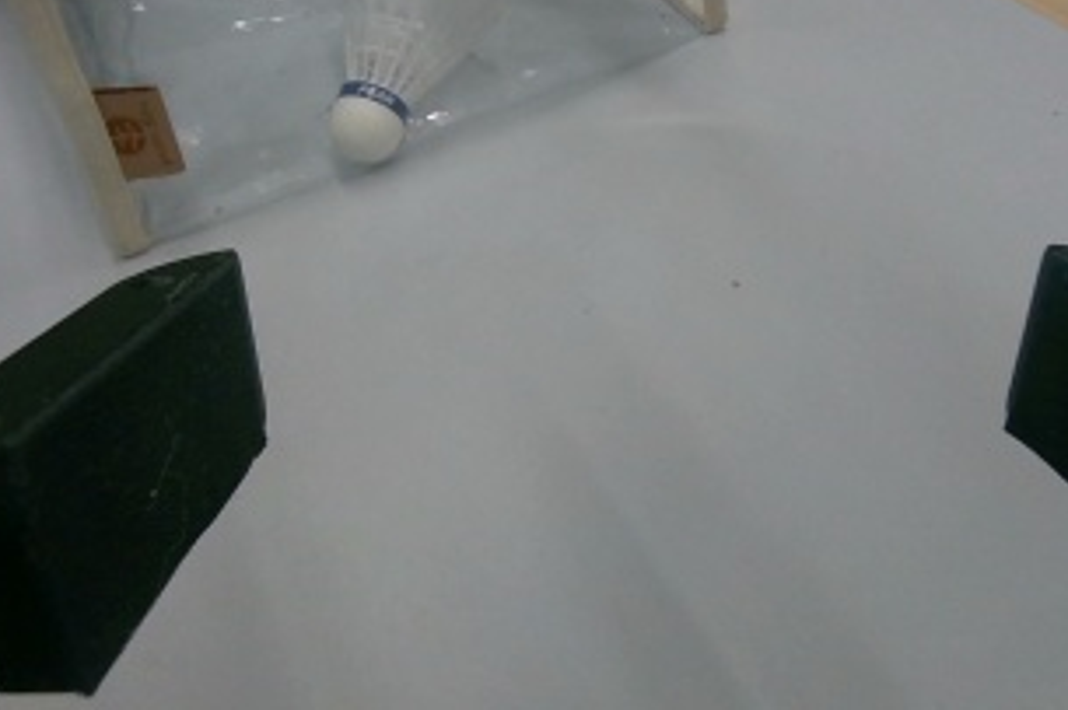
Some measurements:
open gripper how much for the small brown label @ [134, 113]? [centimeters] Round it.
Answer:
Somewhere near 2 cm.
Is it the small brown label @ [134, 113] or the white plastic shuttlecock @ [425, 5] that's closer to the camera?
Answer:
the small brown label
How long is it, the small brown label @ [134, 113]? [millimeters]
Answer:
It's 29 mm long.
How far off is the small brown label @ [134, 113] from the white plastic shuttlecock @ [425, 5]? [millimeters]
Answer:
It comes to 107 mm.
